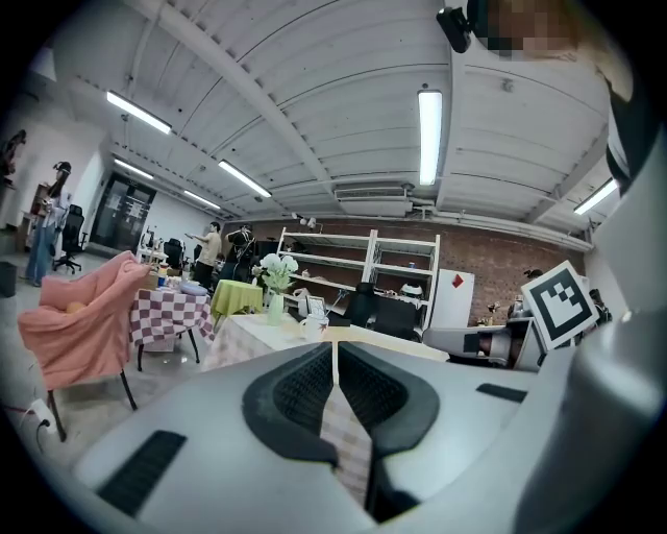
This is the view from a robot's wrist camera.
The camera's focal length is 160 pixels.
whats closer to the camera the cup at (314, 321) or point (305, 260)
The cup at (314, 321).
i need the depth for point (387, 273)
276 cm.
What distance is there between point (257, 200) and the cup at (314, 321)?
370 cm.
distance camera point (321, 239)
310 cm.
